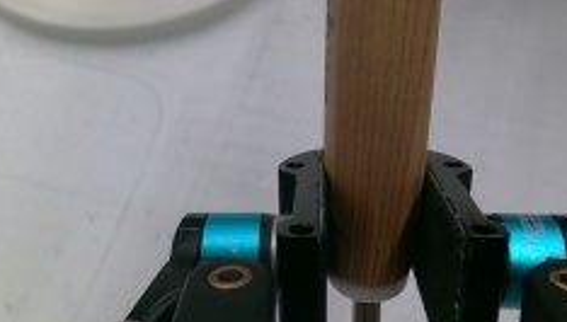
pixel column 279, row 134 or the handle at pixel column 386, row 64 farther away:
Pixel column 279, row 134
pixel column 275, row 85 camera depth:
10.7 inches
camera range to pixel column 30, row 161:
10.1 inches
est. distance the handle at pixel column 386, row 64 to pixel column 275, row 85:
7.5 inches
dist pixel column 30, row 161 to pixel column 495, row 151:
8.7 inches
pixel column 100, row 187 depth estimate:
9.8 inches
